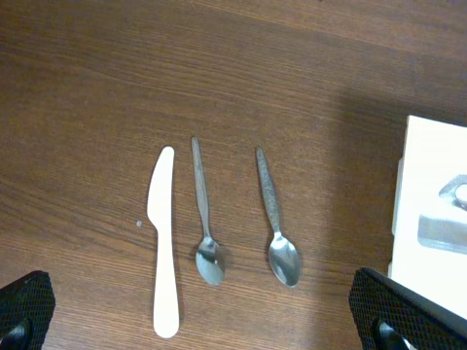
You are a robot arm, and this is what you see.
Q1. Were the photo printed and hung upside down on a wall, which of the white knife seen at x=159, y=198 or the steel spoon seen at x=284, y=259 would be seen nearer the floor?
A1. The white knife.

Q2. With x increasing toward the image's left edge, which of the white knife seen at x=159, y=198 or the steel spoon seen at x=284, y=259 has the smaller x?
A2. The steel spoon.

Q3. After a quarter turn clockwise of the image, which of the white knife seen at x=159, y=198 or the steel spoon seen at x=284, y=259 lies closer to the left edge?
A3. The steel spoon.

Q4. If image x increased to the left instead, would the x of the white knife seen at x=159, y=198 minus the x of the steel spoon seen at x=284, y=259 be negative or positive?
A4. Positive.

